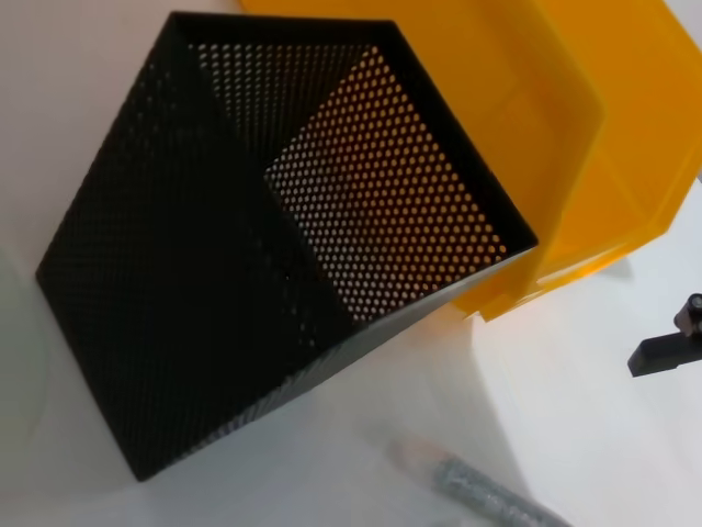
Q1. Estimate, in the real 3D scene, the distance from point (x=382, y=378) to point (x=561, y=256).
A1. 8.5 centimetres

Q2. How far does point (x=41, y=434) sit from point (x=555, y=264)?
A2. 18.5 centimetres

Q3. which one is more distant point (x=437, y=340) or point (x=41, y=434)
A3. Point (x=437, y=340)

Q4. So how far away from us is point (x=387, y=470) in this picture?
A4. 24.3 centimetres

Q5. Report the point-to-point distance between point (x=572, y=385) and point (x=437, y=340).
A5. 8.4 centimetres

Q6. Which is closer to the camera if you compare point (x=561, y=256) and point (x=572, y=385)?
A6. Point (x=561, y=256)

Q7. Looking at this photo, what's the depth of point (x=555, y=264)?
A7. 25.7 centimetres

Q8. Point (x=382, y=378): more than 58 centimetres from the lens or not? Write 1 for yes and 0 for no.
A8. 0

